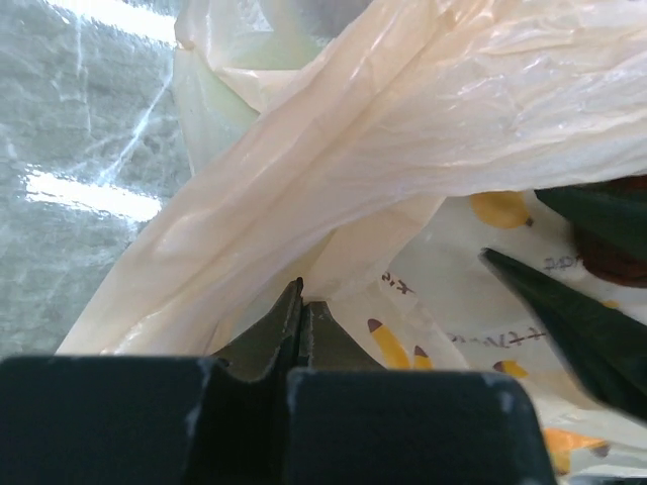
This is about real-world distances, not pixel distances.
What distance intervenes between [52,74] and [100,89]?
0.76 inches

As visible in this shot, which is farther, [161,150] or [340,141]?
[161,150]

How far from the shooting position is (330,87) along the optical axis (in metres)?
0.156

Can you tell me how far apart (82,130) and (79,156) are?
1.2 cm

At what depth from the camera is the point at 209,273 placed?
16.6 centimetres

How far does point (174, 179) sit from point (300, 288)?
0.100 m

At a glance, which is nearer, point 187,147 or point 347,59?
point 347,59

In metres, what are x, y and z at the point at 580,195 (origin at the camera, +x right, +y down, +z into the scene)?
(0.108, -0.021, 0.163)

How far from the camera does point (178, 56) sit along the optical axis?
0.181 m

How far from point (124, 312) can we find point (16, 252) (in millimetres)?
66

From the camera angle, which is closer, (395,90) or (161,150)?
(395,90)

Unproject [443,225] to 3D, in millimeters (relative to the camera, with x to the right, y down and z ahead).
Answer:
(75, -12, 243)

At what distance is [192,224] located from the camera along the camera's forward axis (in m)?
0.161

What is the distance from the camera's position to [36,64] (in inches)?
6.64

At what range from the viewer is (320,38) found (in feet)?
0.631

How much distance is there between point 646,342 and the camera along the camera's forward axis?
129 mm

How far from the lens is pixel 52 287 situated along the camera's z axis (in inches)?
7.75
